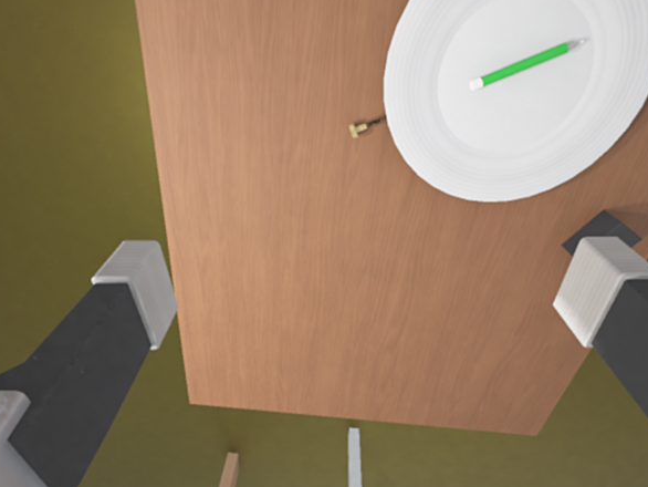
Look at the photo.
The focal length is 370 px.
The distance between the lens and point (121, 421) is two thousand forty-two millimetres.
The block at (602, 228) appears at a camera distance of four hundred seven millimetres.
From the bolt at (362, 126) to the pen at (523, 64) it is one hundred fifty-five millimetres.
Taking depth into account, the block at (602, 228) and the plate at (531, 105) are one hundred sixty-three millimetres apart.
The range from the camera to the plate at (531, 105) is three hundred sixty-two millimetres.
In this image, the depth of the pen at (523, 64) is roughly three hundred thirty-six millimetres.
